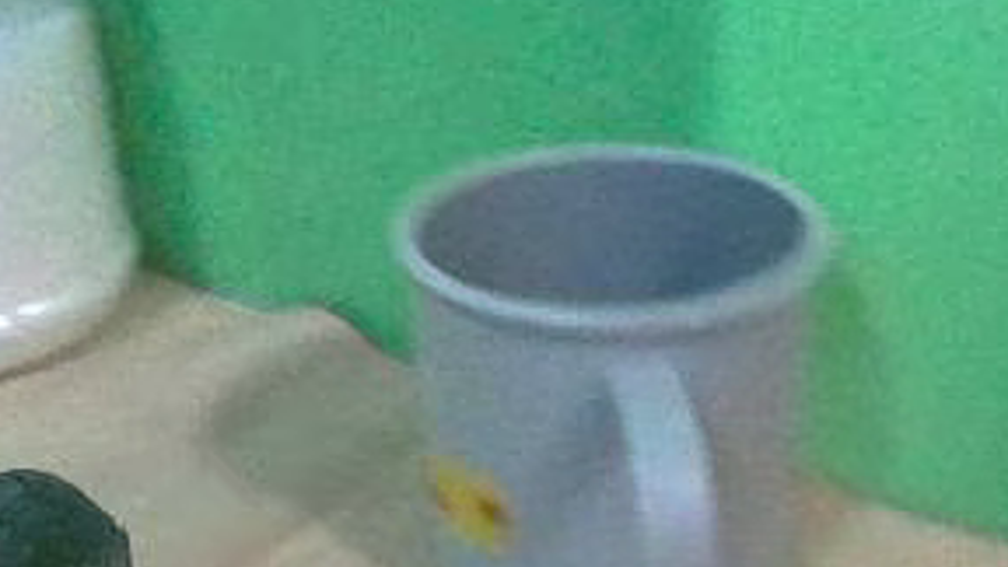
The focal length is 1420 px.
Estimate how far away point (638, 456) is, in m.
0.246
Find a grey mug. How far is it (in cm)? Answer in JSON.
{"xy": [621, 393], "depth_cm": 24.5}
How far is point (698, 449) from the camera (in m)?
0.246
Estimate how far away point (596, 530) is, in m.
0.263
